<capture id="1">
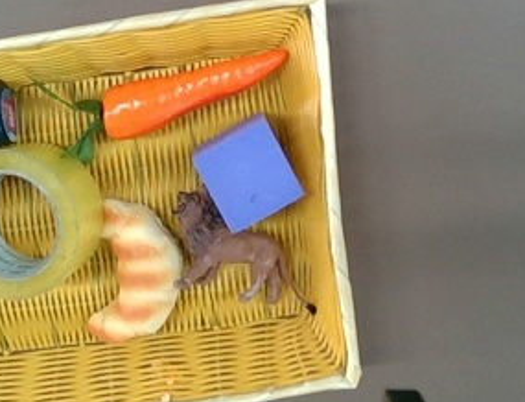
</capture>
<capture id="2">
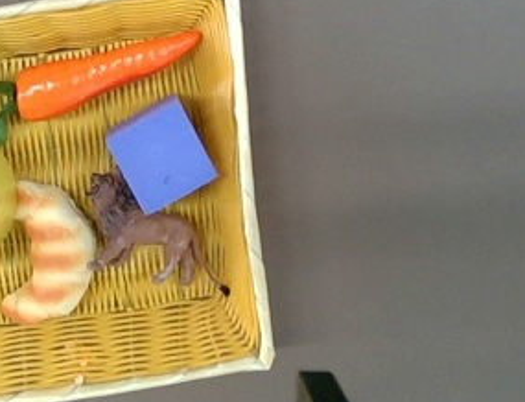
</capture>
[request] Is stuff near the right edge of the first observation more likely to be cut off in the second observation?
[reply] No
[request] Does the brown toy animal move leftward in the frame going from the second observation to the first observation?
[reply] No
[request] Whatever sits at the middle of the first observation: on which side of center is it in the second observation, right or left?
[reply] Left
